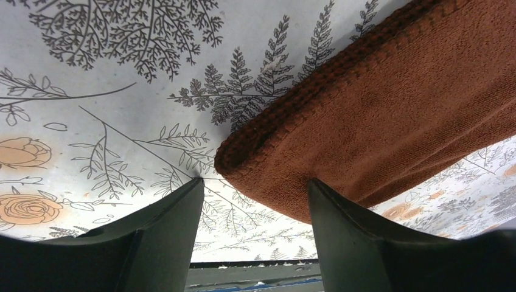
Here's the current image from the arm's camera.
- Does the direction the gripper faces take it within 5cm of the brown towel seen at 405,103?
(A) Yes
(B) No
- B
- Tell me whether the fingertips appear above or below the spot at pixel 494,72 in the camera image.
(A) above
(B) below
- B
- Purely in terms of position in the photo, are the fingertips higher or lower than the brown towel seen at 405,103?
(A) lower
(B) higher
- A
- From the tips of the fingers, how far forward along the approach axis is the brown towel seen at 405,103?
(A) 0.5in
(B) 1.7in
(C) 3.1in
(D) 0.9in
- D
